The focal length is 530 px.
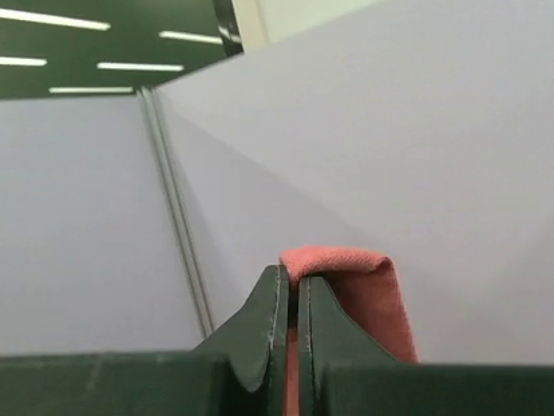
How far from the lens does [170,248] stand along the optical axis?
1.210m

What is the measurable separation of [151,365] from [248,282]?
1141 mm

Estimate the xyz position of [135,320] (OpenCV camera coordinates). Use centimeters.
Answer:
(-29.7, 23.7, 111.9)

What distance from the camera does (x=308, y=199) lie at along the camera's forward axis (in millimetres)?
1029

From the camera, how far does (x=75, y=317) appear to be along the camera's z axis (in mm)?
1020

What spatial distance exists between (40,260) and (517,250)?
0.841 m

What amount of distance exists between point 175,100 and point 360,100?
0.443 meters

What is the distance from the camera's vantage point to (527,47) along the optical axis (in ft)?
2.459

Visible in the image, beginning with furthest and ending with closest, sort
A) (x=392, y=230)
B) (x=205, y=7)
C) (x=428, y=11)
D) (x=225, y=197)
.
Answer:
1. (x=205, y=7)
2. (x=225, y=197)
3. (x=392, y=230)
4. (x=428, y=11)

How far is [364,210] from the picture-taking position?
0.964m

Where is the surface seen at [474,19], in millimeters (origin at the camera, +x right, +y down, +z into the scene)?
(301, -288, 783)

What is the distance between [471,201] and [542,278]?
165 mm

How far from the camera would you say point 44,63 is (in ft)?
7.615

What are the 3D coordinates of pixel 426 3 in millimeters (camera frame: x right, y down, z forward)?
(237, -325, 819)

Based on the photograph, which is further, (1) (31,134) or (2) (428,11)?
(1) (31,134)

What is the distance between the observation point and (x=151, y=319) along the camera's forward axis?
114.9 centimetres

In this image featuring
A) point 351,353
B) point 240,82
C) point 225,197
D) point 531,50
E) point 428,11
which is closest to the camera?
point 351,353

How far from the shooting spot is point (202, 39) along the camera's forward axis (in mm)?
2167

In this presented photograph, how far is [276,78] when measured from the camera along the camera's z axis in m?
1.008

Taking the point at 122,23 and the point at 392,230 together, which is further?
the point at 122,23

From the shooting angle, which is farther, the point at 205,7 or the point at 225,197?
the point at 205,7

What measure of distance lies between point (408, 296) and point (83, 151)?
27.55 inches

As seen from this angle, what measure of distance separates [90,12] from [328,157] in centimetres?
170.6
